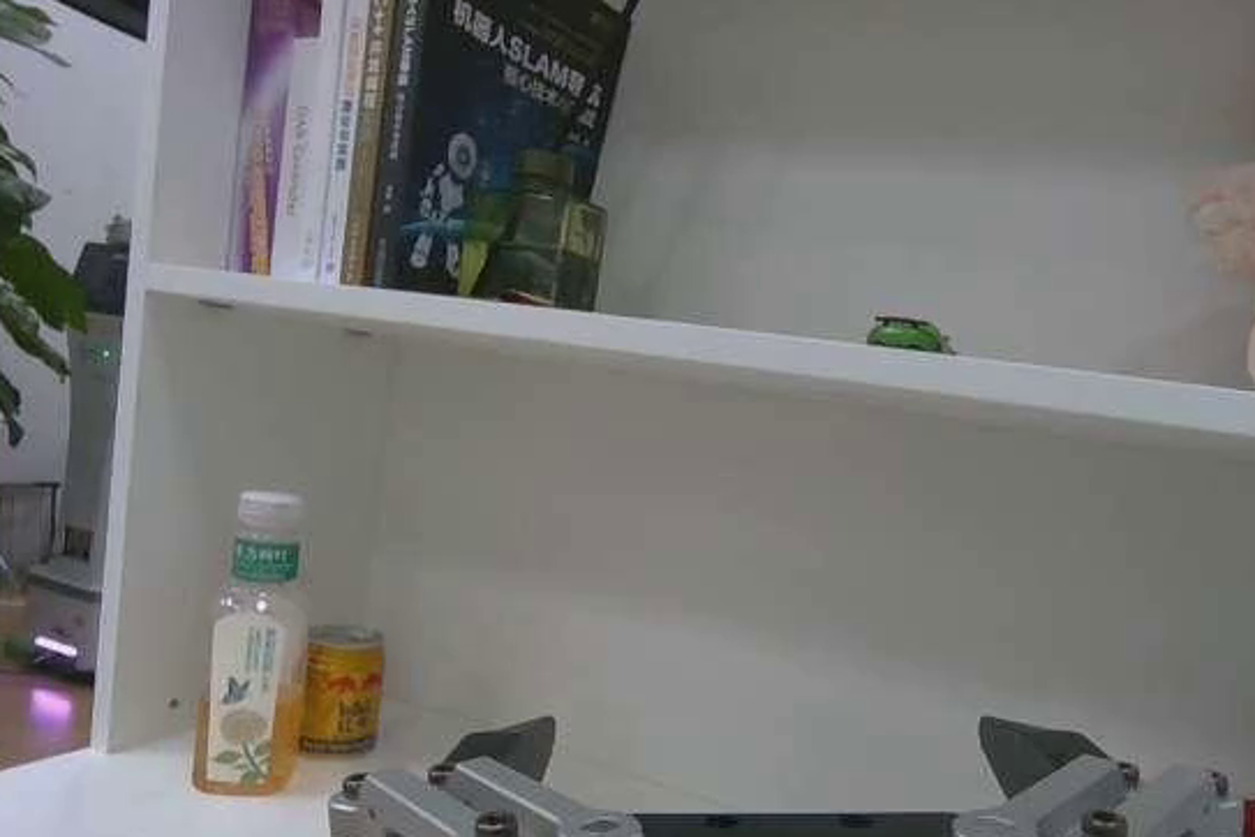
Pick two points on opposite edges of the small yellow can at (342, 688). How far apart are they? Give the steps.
Real span ~ 9.4 cm
Opposite edges: (338, 752), (347, 628)
Span in pixels = sqrt((347 - 338)**2 + (752 - 628)**2) = 124 px
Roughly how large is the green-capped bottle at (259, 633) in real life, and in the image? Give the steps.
Real span ~ 20.5 cm
Opposite edges: (242, 795), (275, 491)
Span in pixels = sqrt((275 - 242)**2 + (795 - 491)**2) = 306 px
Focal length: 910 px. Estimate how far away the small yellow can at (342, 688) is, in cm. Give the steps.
Distance from the camera = focal length * real span / span in pixels = 910 * 9.4 / 124 = 69.0 cm
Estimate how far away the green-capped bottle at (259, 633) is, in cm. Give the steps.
Distance from the camera = focal length * real span / span in pixels = 910 * 20.5 / 306 = 61.0 cm
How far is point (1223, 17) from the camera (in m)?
0.56
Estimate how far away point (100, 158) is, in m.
3.37
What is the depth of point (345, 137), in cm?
59.6
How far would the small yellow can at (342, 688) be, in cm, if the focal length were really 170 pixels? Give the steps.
Distance from the camera = focal length * real span / span in pixels = 170 * 9.4 / 124 = 12.9 cm
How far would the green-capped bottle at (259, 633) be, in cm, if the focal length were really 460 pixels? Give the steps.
Distance from the camera = focal length * real span / span in pixels = 460 * 20.5 / 306 = 30.8 cm
